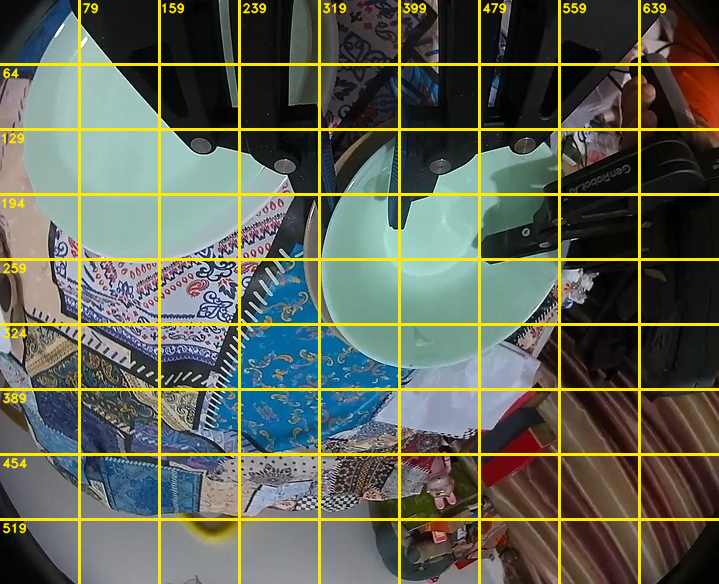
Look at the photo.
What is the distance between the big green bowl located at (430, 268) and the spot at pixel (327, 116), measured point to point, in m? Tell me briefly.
roughly 0.117 metres
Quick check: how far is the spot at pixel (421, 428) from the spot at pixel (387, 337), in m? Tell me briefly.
Best guess: 0.504 metres.
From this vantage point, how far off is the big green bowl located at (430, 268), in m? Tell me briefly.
0.183 metres, roughly.
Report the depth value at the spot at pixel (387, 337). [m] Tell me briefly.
Close to 0.163 metres.
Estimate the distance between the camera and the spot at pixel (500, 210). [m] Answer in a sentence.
The camera is 0.164 metres from the spot at pixel (500, 210).
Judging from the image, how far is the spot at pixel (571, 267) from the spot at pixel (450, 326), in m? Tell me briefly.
Straight line: 0.097 metres.
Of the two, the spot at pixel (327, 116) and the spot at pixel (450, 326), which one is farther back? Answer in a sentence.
It would be the spot at pixel (450, 326).
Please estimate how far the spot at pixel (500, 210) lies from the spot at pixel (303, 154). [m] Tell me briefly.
Roughly 0.139 metres.
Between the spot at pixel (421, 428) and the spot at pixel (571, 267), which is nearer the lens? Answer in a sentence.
It's the spot at pixel (571, 267).
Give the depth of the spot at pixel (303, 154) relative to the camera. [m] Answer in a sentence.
It's roughly 0.076 metres from the lens.
